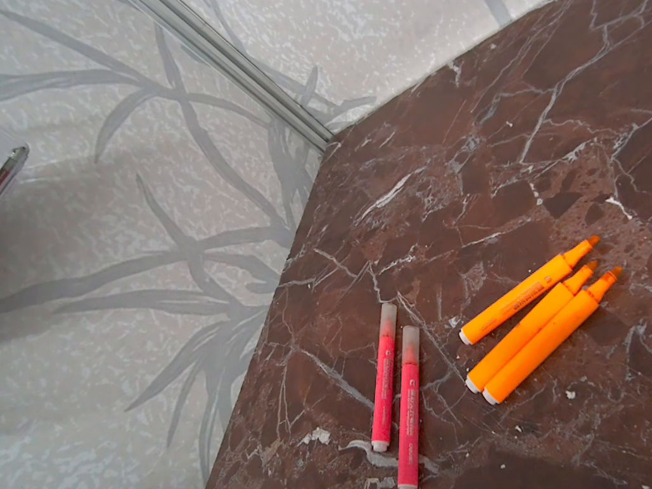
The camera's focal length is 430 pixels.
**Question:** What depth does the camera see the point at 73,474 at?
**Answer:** 57 cm

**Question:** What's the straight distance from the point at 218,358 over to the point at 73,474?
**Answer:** 21 cm

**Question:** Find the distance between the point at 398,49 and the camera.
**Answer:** 65 cm

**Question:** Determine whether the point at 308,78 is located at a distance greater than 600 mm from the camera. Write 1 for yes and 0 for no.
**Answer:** 1

